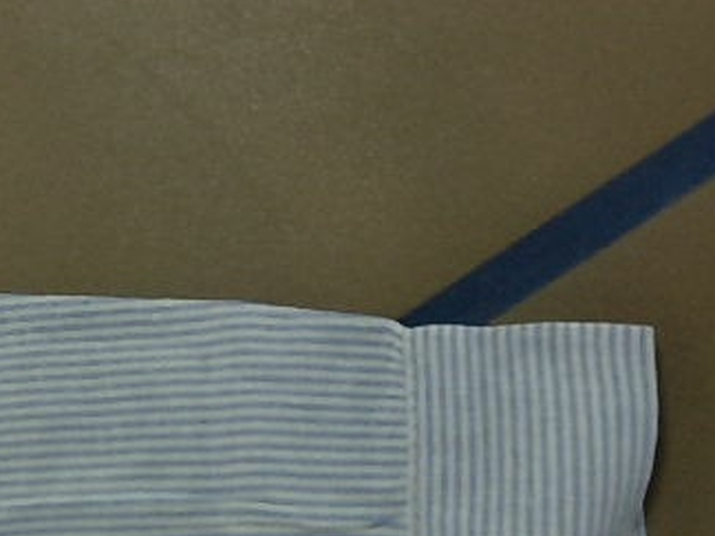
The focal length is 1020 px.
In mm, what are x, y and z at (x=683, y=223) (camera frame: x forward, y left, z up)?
(191, -58, 8)

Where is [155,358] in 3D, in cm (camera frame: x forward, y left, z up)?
(19.7, 4.0, -1.8)

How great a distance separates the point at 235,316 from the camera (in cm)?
19.6

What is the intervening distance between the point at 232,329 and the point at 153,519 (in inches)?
1.55

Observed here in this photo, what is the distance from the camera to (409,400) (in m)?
0.19

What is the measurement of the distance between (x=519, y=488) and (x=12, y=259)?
11.3 cm

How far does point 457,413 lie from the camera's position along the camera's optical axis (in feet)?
0.61

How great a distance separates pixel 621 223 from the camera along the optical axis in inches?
7.58

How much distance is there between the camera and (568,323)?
7.33 inches

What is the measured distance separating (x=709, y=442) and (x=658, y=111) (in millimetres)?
61

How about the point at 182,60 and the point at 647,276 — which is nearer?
the point at 647,276

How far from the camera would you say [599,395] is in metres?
0.18

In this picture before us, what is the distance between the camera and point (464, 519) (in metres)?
0.18

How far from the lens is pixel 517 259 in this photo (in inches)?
7.64

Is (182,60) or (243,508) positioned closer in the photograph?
(243,508)

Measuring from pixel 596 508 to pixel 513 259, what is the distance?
48mm

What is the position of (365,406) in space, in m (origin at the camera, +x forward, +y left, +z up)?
(0.189, -0.001, -0.026)

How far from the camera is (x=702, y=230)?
0.19 metres

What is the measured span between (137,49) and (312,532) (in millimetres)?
105

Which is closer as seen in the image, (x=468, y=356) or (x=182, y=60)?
(x=468, y=356)
